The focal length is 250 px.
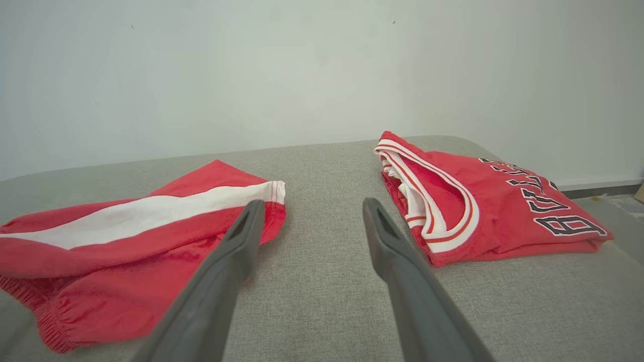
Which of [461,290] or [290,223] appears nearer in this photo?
[461,290]

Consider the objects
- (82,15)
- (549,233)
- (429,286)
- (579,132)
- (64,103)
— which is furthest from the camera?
(579,132)

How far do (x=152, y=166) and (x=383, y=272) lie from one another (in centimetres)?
48.7

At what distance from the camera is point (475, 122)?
2.171 ft

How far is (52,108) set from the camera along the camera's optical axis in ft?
1.960

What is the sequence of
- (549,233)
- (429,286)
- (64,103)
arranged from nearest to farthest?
(429,286)
(549,233)
(64,103)

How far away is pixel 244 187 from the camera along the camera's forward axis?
0.252 metres

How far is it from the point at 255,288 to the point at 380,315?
0.109m

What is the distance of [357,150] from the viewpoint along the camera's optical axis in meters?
0.445

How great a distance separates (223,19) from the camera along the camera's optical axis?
20.81 inches

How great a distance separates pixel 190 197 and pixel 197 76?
0.488m

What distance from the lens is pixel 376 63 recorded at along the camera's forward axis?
1.921ft

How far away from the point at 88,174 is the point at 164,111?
26.8 cm

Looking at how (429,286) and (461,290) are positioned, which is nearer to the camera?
(429,286)

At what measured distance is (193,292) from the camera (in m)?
0.066

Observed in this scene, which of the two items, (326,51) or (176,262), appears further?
(326,51)

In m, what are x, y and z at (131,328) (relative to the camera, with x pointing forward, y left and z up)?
(0.181, 0.144, -0.098)

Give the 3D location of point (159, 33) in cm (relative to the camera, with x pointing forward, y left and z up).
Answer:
(53.4, 36.2, 37.2)

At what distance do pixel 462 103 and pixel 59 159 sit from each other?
1.129 meters

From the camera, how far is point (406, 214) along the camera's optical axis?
0.271 meters

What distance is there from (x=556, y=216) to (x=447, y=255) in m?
0.151

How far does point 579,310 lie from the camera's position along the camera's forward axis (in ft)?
0.615

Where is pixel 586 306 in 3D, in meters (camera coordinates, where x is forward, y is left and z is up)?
(0.190, -0.219, -0.088)
